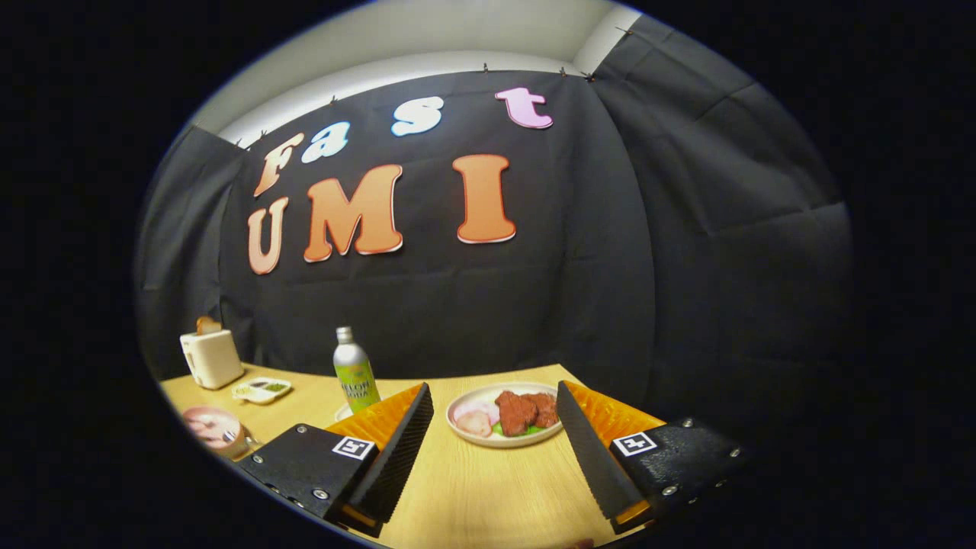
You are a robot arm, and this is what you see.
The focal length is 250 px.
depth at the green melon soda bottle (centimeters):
31.8
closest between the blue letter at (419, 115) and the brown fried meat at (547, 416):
brown fried meat
